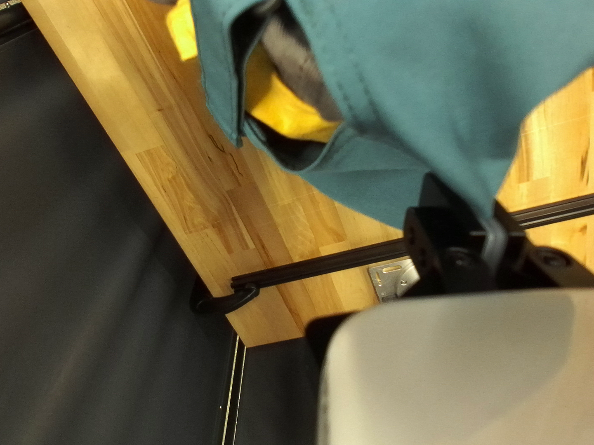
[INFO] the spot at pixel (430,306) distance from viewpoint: 8 cm
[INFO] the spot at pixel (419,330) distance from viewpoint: 7 cm
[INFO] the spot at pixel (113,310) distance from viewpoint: 62 cm
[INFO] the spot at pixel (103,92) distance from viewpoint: 51 cm
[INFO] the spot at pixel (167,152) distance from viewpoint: 56 cm
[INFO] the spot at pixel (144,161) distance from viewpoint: 57 cm
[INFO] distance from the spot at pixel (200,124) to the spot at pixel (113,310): 30 cm
